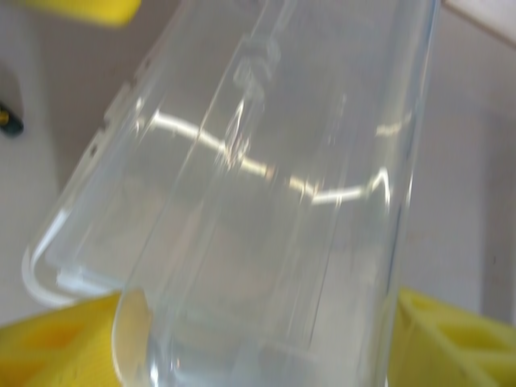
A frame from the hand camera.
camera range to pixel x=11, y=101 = 11 in
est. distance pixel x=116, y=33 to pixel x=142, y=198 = 7 in
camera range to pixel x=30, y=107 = 11 in
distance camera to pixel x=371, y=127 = 14 in
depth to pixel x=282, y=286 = 11 in
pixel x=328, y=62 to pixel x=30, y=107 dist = 12 in
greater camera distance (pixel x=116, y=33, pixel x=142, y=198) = pixel x=116, y=33
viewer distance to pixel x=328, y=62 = 15 in
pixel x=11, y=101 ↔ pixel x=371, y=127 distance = 14 in
